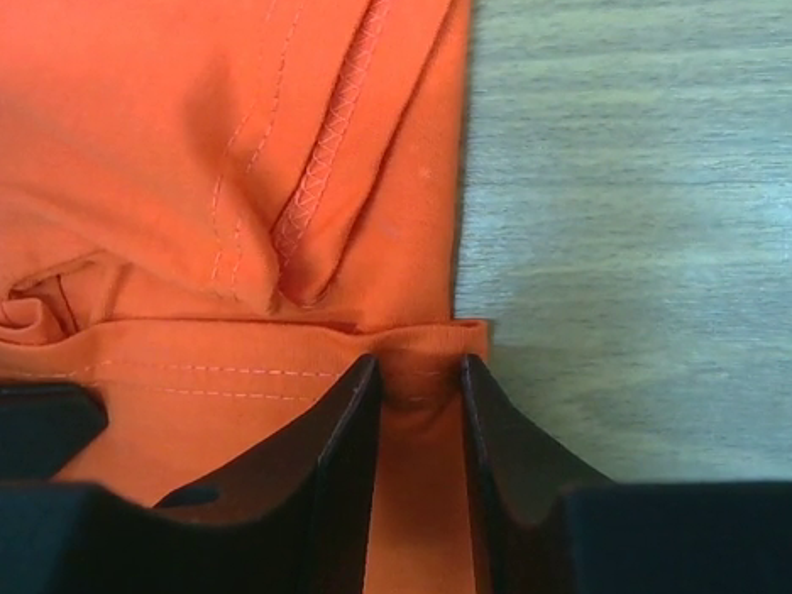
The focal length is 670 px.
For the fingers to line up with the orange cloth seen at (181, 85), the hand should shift fifty-one millimetres left.
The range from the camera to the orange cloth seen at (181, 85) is one hundred forty-six millimetres.
